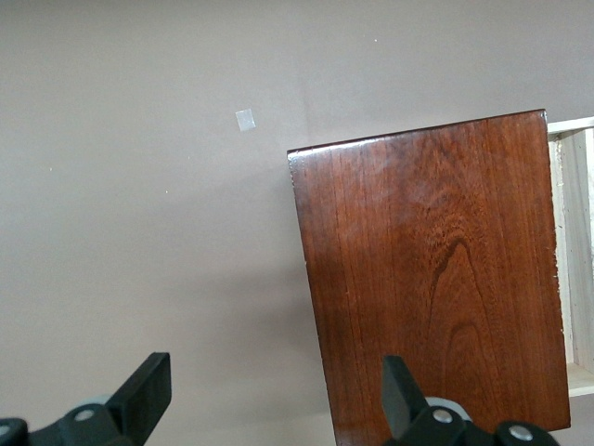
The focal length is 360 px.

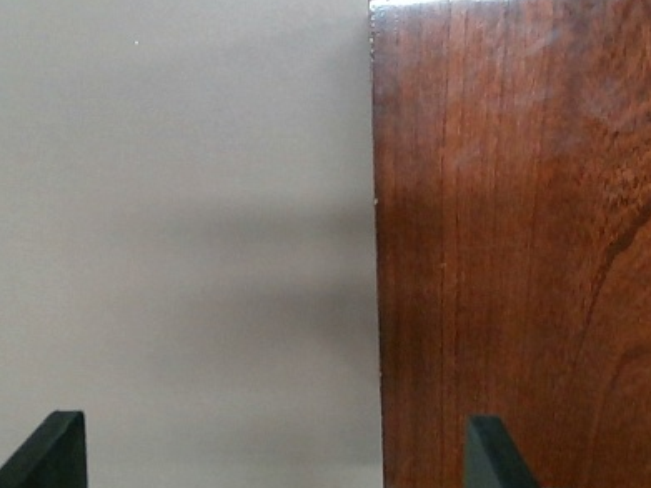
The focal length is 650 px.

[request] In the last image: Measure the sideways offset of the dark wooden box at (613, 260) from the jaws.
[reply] Right: 17.4 centimetres.
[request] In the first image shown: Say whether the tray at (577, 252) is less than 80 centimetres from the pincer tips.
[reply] Yes.
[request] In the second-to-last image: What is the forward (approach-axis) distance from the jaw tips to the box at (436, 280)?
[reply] 20.0 centimetres.
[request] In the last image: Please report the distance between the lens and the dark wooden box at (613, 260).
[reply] 35.6 centimetres.
